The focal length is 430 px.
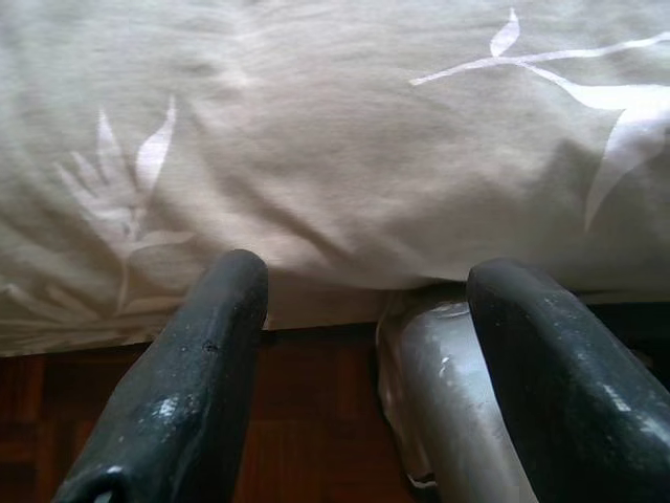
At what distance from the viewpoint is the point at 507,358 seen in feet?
0.271

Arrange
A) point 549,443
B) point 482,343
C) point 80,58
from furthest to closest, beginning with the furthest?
point 80,58
point 482,343
point 549,443

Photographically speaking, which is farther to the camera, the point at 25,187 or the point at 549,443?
the point at 25,187

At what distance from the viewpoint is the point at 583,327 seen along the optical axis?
0.216ft

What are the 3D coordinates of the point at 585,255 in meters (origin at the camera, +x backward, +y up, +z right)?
(-0.164, -0.002, 0.097)

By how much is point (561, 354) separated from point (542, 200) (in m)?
0.103

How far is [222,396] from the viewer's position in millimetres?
62

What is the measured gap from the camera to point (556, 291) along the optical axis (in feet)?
0.249

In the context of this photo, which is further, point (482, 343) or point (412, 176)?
point (412, 176)

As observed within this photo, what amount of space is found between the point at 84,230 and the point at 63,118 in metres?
0.043

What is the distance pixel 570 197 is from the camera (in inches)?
5.94

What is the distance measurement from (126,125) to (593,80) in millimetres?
173

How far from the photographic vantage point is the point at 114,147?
164 millimetres

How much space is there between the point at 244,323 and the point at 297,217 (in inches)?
3.44

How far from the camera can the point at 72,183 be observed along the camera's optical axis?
166 millimetres

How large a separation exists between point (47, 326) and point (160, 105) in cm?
12.2

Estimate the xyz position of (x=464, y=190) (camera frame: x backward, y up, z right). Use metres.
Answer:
(-0.153, 0.021, 0.046)

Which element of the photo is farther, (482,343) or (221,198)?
(221,198)

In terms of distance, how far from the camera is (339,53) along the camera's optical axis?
15.9cm

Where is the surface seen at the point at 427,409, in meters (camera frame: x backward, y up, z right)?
(-0.158, -0.060, 0.034)

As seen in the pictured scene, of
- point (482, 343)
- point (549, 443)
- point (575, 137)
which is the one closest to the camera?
point (549, 443)

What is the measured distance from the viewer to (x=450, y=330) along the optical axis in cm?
16.9

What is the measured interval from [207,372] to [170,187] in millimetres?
121
